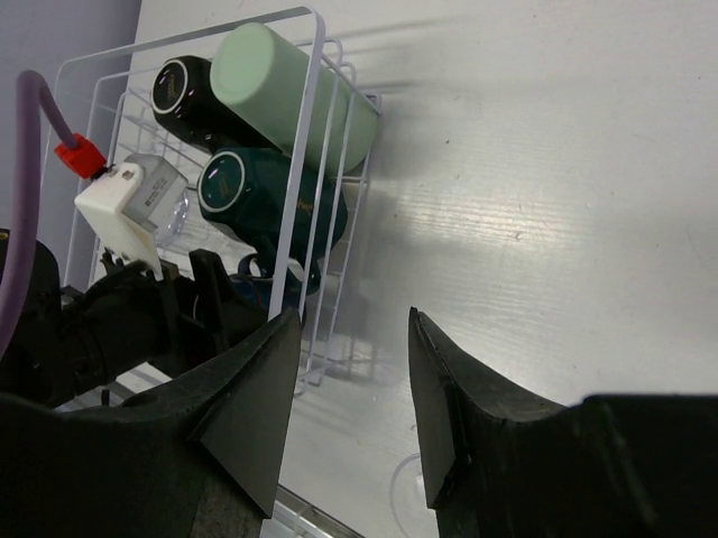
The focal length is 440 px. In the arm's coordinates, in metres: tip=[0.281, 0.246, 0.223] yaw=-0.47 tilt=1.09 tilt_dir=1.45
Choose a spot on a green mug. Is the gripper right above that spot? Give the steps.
Green mug: pixel (242, 179)
Going straight down, the gripper lands at: (522, 318)
Offset right in the image ≈ -0.155 m
Offset up in the image ≈ 0.098 m
Image right, in the arm's axes = (cos(yaw), sin(yaw)) = (cos(-0.47), sin(-0.47)) = (0.892, -0.453)
Image up, in the arm's axes = (-sin(yaw), cos(yaw)) = (0.453, 0.892)
Move = offset right × image right + offset up × image up = -0.155 × (0.892, -0.453) + 0.098 × (0.453, 0.892) = (-0.094, 0.158) m
Goal = tip + move = (0.281, 0.246) + (-0.094, 0.158) = (0.187, 0.404) m
Length of the move = √((-0.094)² + 0.158²) = 0.184 m
Lined up (within 0.02 m)? 0.184 ≥ 0.02, so no
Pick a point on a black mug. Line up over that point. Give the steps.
Black mug: pixel (185, 105)
Going straight down, the gripper lands at: (522, 318)
Offset right in the image ≈ -0.229 m
Offset up in the image ≈ 0.175 m
Image right, in the arm's axes = (cos(yaw), sin(yaw)) = (cos(-0.47), sin(-0.47)) = (0.892, -0.453)
Image up, in the arm's axes = (-sin(yaw), cos(yaw)) = (0.453, 0.892)
Move = offset right × image right + offset up × image up = -0.229 × (0.892, -0.453) + 0.175 × (0.453, 0.892) = (-0.125, 0.260) m
Goal = tip + move = (0.281, 0.246) + (-0.125, 0.260) = (0.156, 0.506) m
Length of the move = √((-0.125)² + 0.260²) = 0.288 m
Already lined up (within 0.02 m)? 0.288 ≥ 0.02, so no
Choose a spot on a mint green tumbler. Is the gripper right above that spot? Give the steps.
Mint green tumbler: pixel (258, 73)
Going straight down, the gripper lands at: (522, 318)
Offset right in the image ≈ -0.129 m
Offset up in the image ≈ 0.166 m
Image right, in the arm's axes = (cos(yaw), sin(yaw)) = (cos(-0.47), sin(-0.47)) = (0.892, -0.453)
Image up, in the arm's axes = (-sin(yaw), cos(yaw)) = (0.453, 0.892)
Move = offset right × image right + offset up × image up = -0.129 × (0.892, -0.453) + 0.166 × (0.453, 0.892) = (-0.040, 0.207) m
Goal = tip + move = (0.281, 0.246) + (-0.040, 0.207) = (0.241, 0.453) m
Length of the move = √((-0.040)² + 0.207²) = 0.211 m
Lined up (within 0.02 m)? 0.211 ≥ 0.02, so no
